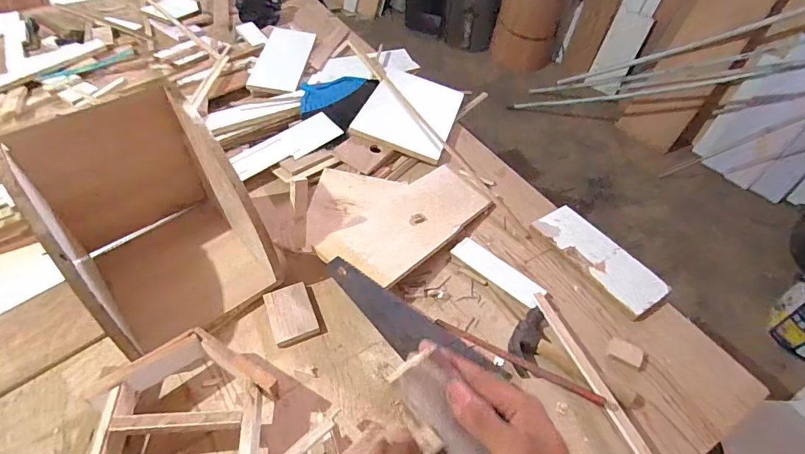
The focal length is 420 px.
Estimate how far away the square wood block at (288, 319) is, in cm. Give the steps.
Endpoints: (283, 287), (301, 341)
Physical size ≈ 11.0 cm
Size in pixels = sqrt((301 - 283)^2 + (341 - 287)^2) = 57 px
Depth = focal length * physical size / size in pixels = 420 * 11.0 / 57 = 81.1 cm
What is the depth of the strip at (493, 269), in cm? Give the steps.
Endpoints: (453, 247), (537, 305)
Physical size ≈ 21.2 cm
Size in pixels = sqrt((537 - 453)^2 + (305 - 247)^2) = 102 px
Depth = focal length * physical size / size in pixels = 420 * 21.2 / 102 = 87.3 cm
